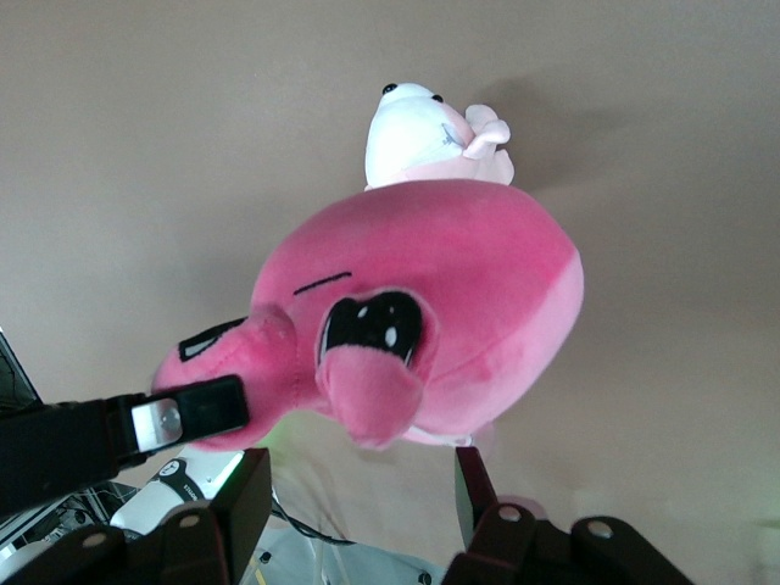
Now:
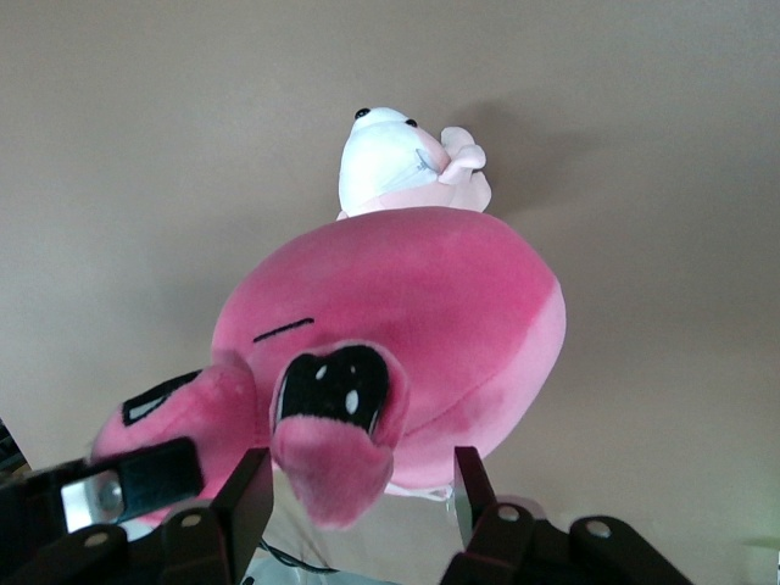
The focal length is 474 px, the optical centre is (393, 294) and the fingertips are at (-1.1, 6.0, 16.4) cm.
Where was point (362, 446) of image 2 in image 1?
[400, 373]
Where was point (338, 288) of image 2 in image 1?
[374, 245]
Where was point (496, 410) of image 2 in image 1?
[516, 363]
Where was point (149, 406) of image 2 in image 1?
[202, 345]
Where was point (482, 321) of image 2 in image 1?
[506, 280]
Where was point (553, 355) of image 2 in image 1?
[571, 317]
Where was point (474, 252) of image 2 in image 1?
[500, 218]
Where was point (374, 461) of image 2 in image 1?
[410, 387]
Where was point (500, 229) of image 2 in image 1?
[524, 200]
